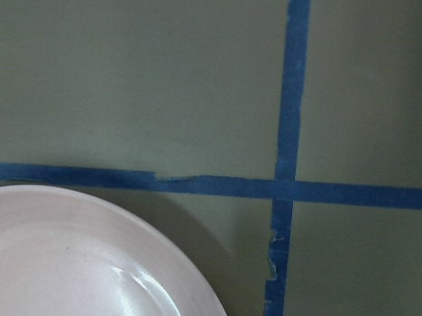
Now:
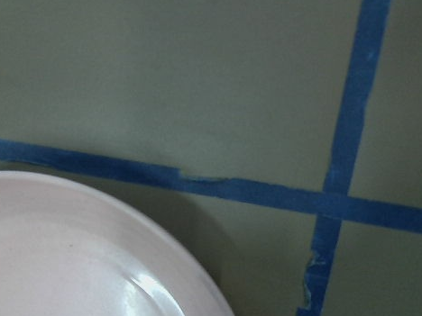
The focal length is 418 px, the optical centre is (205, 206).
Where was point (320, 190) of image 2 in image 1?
[272, 178]
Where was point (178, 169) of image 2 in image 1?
[153, 173]
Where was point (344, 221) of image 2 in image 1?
[294, 202]
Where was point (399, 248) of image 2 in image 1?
[342, 220]
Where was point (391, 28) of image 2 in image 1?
[312, 42]
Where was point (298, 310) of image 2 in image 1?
[267, 281]
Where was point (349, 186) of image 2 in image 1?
[295, 172]
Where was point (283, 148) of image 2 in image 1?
[238, 147]
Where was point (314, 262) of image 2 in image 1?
[274, 239]
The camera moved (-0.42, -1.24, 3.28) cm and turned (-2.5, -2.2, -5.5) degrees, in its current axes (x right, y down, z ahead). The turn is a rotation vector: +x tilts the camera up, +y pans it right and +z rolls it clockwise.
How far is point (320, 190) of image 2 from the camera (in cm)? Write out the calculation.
Match in image 1: (272, 178)
Lens distortion: small
Corrected for the turn = (272, 178) rotated by (2.5, 2.2, 5.5) degrees = (292, 167)
Shift in x = 292 - 320 = -28 px
Pixels from centre = 292 - 205 = 87 px
Depth = (focal length × move right - pixels from centre × move ahead) / shift = (418 × (-0.42) - 87 × 3.28) / (-28) = (-175.56 - 285.36) / (-28) = -460.92 / (-28) = 16.5 cm
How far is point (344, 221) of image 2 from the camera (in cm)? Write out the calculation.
Match in image 1: (294, 202)
Lens distortion: small
Corrected for the turn = (294, 202) rotated by (2.5, 2.2, 5.5) degrees = (312, 193)
Shift in x = 312 - 344 = -32 px
Pixels from centre = 312 - 205 = 107 px
Depth = (focal length × move right - pixels from centre × move ahead) / shift = (418 × (-0.42) - 107 × 3.28) / (-32) = (-175.56 - 350.96) / (-32) = -526.52 / (-32) = 16.5 cm
